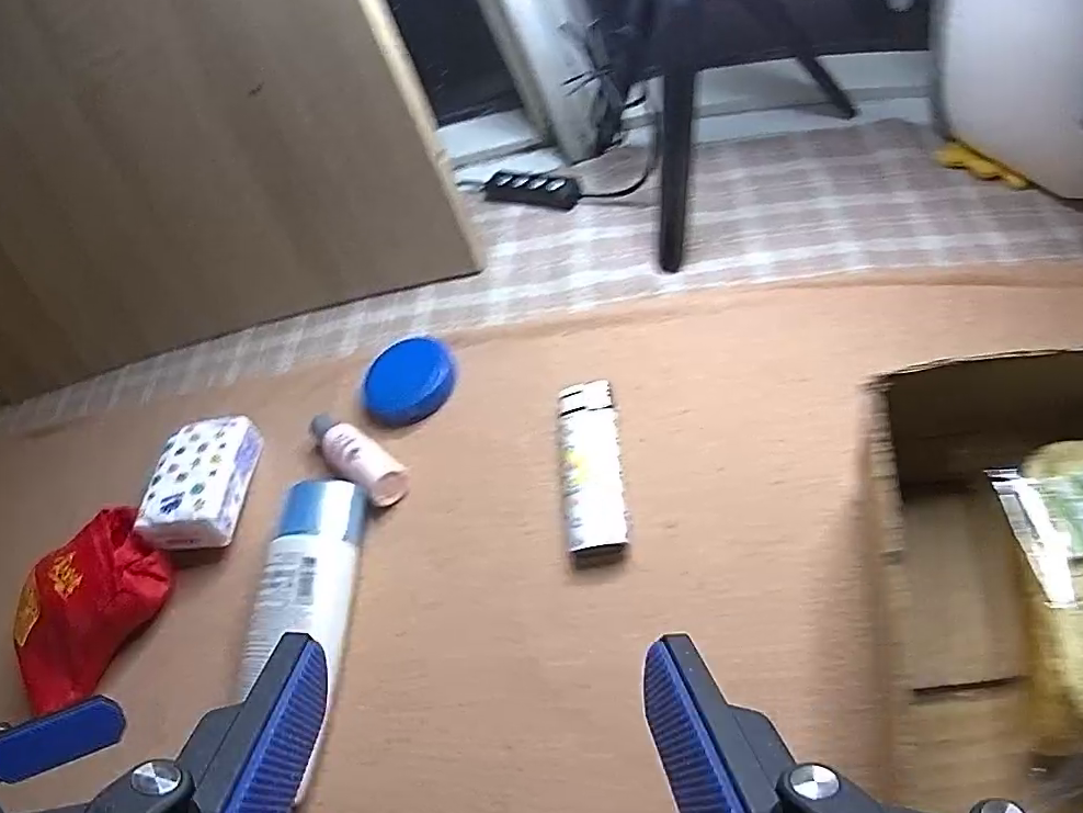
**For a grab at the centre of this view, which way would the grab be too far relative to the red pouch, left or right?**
Right

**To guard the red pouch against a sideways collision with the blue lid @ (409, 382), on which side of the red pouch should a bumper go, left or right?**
Right

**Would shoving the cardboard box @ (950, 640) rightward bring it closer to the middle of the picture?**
No

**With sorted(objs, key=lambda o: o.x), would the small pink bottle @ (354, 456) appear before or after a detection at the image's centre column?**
Before

